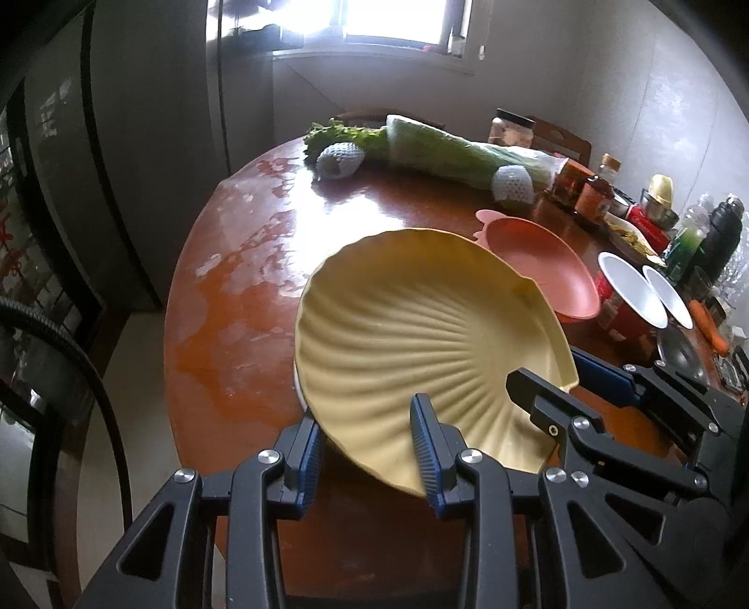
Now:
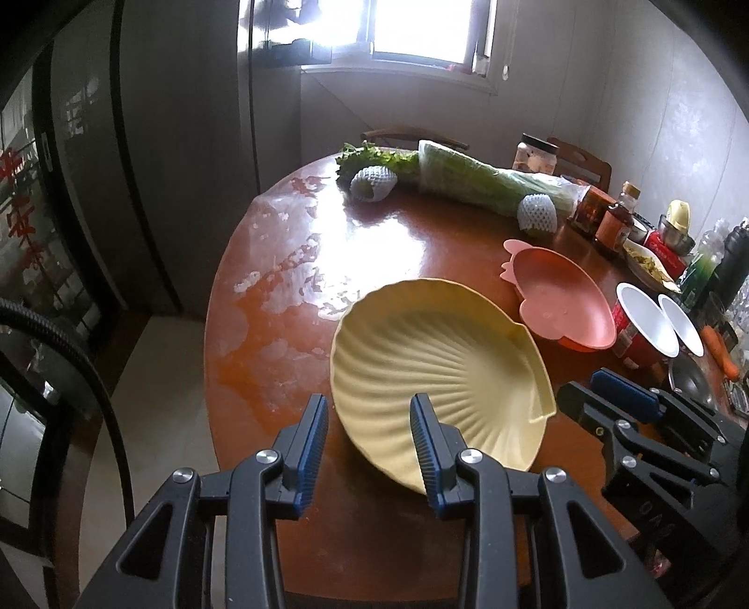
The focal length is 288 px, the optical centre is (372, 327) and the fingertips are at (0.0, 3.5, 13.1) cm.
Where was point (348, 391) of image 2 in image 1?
[320, 368]
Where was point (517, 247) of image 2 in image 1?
[490, 217]
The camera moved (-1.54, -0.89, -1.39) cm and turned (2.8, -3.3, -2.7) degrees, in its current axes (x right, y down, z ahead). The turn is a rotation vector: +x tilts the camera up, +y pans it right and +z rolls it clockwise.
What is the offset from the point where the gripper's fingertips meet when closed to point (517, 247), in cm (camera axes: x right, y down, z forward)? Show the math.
In image 1: (490, 217)
Lens distortion: too large to triangulate
Depth by eye ≈ 29.4 cm
Right of the camera ≈ 16.9 cm
Down from the camera ≈ -9.3 cm
From the fingertips = (right, down, depth) - fingertips = (16.9, -9.3, 29.4) - (0.0, 3.5, 13.1) = (16.9, -12.8, 16.3) cm
If I closed now, would that point be between the fingertips? no
